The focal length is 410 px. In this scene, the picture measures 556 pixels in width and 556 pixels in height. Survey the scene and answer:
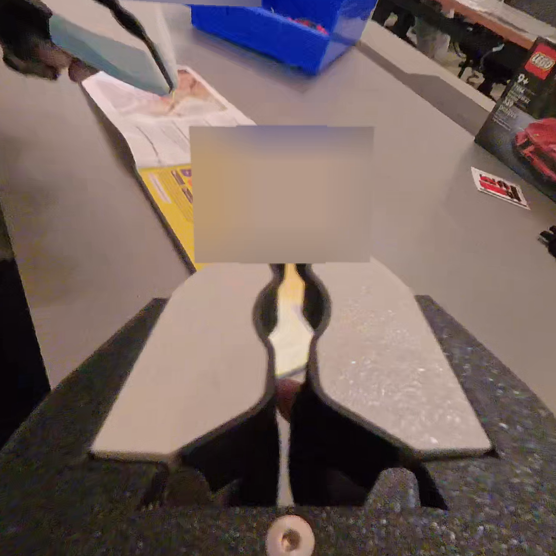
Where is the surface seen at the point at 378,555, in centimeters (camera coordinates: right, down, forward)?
(1.2, 3.3, 4.9)

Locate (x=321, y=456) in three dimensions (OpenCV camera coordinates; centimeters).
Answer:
(2.1, 8.6, 20.1)

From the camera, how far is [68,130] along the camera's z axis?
32.1 centimetres

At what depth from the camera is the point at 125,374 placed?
3.09 inches

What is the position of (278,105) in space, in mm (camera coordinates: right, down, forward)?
(1, -196, 454)

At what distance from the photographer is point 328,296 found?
0.311 feet

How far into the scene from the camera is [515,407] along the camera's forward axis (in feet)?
0.227

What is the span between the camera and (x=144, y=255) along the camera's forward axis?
25.7 centimetres

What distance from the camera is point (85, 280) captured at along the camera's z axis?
23.4 cm

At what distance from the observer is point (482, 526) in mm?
55

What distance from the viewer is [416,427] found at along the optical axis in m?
0.067

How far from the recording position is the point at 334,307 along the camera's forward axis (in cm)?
9.2
